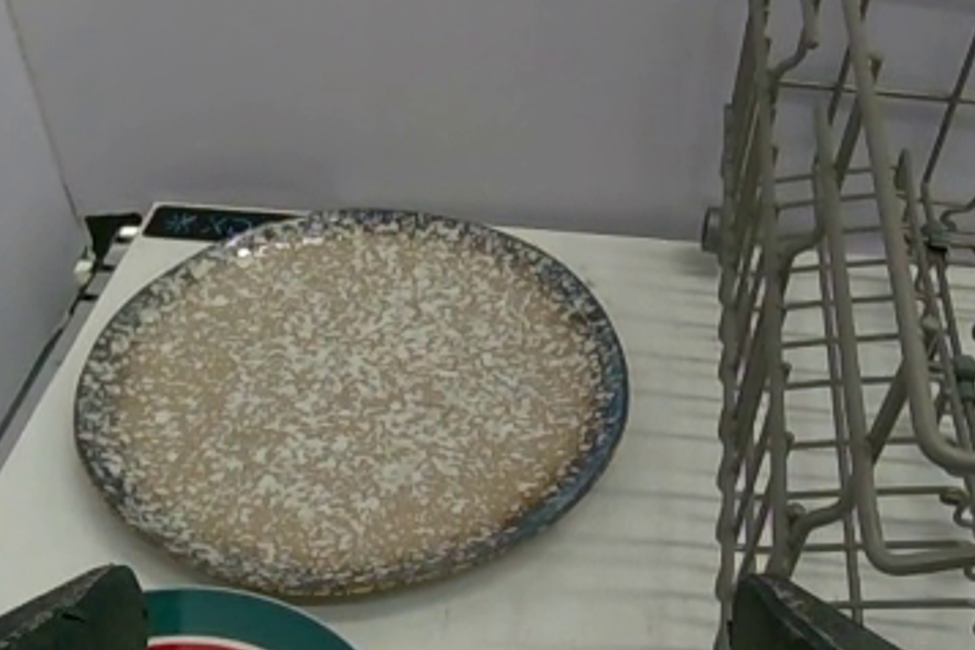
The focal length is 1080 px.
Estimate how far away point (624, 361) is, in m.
0.542
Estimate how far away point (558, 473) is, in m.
0.504
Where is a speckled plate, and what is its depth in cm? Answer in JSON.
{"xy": [356, 402], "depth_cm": 54.3}
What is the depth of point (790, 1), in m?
0.548
